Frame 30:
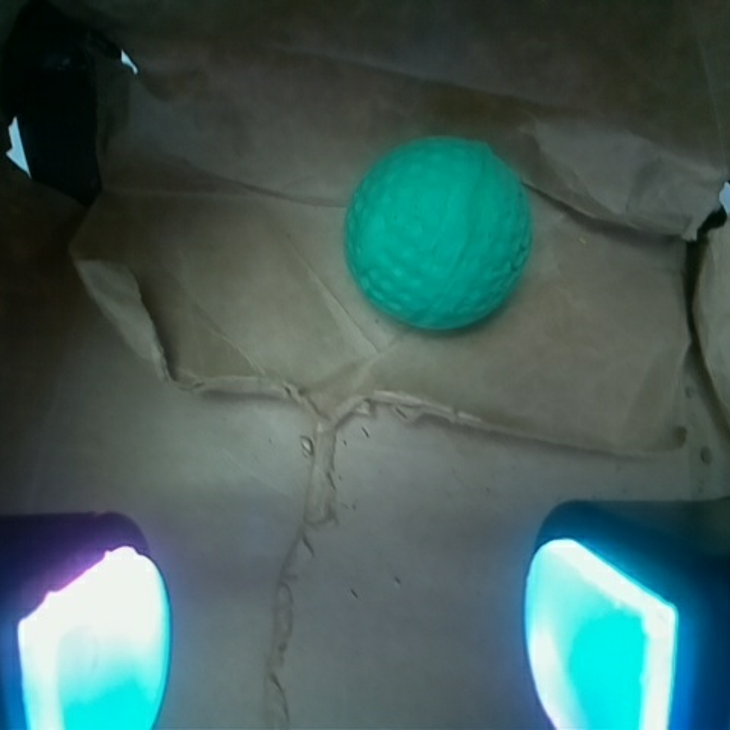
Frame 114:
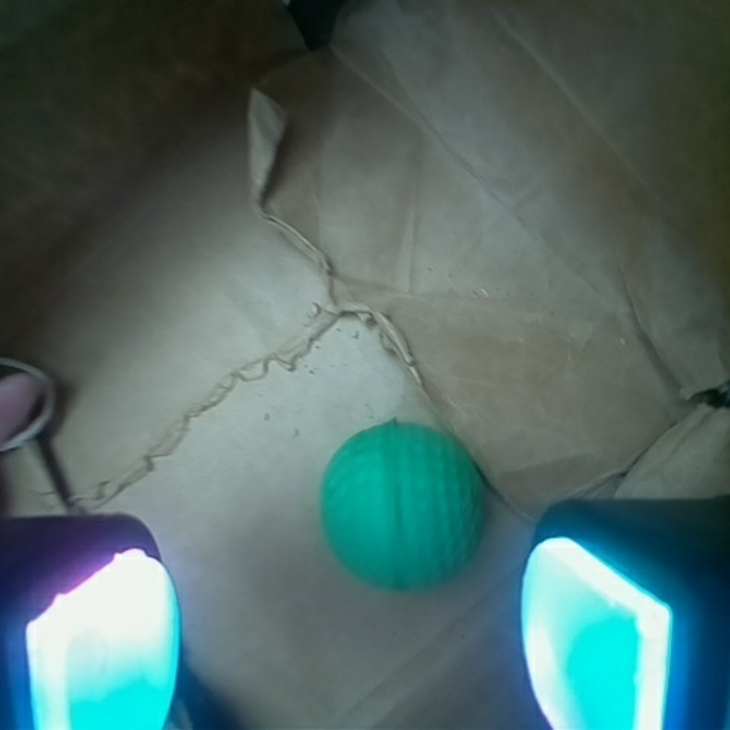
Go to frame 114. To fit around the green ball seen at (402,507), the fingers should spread 4.3 cm.
